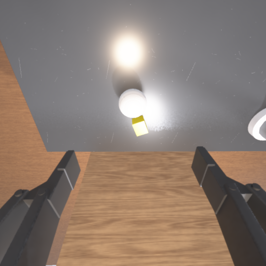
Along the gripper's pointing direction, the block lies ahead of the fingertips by 0.18 m.
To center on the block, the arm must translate right.
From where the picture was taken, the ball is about 0.26 m away.
